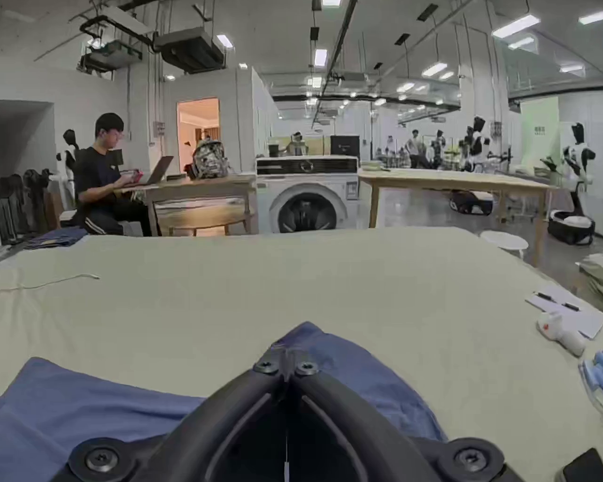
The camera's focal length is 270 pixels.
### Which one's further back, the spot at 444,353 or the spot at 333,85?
the spot at 333,85

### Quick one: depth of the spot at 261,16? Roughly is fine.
565 cm

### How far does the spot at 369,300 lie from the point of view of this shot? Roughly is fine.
55 cm

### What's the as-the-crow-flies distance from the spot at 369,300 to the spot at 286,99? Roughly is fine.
838 cm

